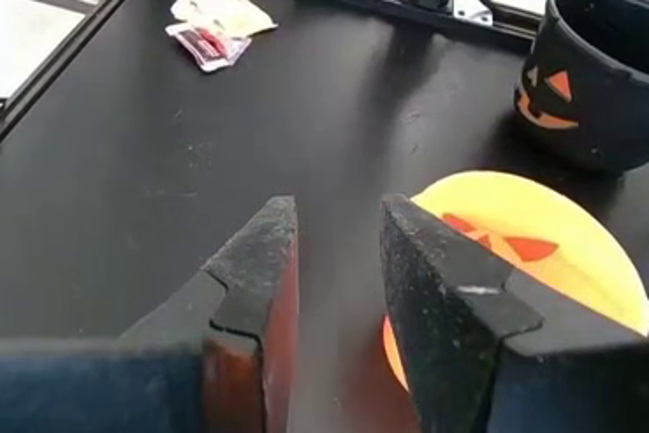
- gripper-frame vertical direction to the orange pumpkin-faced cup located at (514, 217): Down.
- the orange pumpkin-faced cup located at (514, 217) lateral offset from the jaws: Right 154 mm.
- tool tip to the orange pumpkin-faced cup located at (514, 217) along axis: 261 mm.
